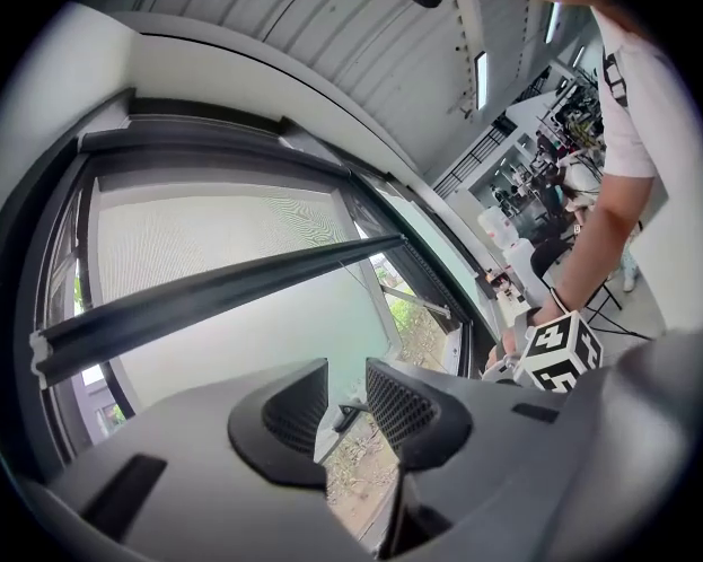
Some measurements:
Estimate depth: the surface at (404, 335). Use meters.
Its depth is about 0.74 meters.
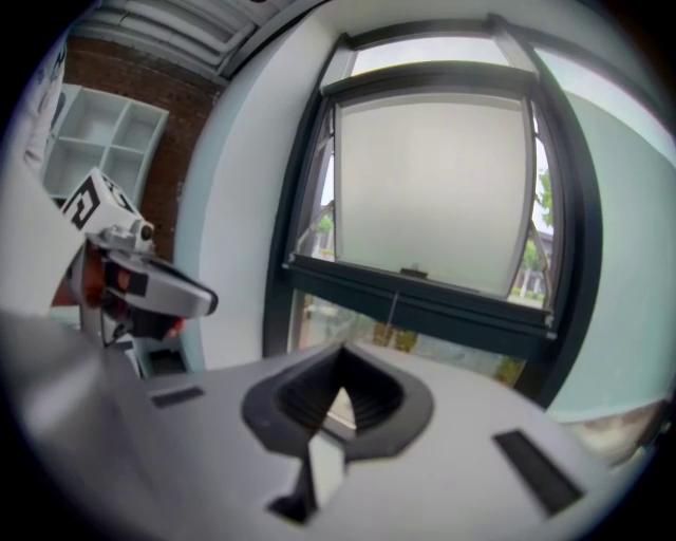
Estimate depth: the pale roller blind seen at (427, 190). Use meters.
Its depth is about 0.54 meters.
